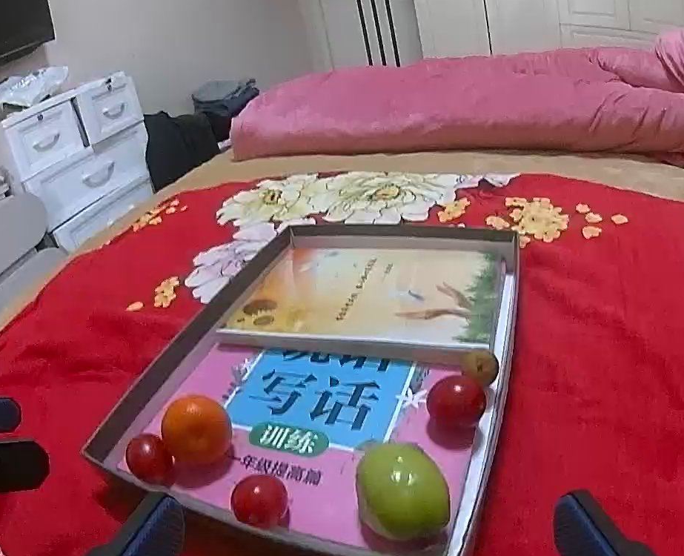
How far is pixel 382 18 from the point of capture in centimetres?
300.3

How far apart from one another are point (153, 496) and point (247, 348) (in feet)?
0.798

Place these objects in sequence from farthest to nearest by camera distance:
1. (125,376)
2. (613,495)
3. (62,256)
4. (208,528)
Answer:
(62,256), (125,376), (208,528), (613,495)

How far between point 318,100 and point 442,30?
77.38 inches

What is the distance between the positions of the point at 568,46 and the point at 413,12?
4.046 ft

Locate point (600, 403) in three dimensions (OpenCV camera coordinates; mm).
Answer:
(150, 68, 225)

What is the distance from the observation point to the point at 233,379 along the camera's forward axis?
312 mm

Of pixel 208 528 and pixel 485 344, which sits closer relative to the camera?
pixel 208 528

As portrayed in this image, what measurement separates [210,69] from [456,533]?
2.709 m

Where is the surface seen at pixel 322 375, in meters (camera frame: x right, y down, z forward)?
(-0.013, 0.064, 0.296)

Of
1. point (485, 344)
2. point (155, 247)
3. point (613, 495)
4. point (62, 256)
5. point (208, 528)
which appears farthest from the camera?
point (62, 256)

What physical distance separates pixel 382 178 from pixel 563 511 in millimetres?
529

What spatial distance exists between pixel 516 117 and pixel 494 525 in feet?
2.129

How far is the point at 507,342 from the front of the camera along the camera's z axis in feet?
0.827

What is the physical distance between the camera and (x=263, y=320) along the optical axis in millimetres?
350

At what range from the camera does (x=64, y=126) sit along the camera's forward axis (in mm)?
1274

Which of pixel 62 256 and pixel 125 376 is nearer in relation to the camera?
pixel 125 376

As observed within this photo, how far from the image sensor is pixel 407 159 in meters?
0.714

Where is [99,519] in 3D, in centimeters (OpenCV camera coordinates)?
(-15.2, 13.8, 22.0)

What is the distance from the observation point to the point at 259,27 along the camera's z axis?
2.732 metres

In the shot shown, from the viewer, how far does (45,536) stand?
21.0 centimetres

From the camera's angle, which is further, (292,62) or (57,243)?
(292,62)

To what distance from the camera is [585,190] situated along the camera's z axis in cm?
45.4
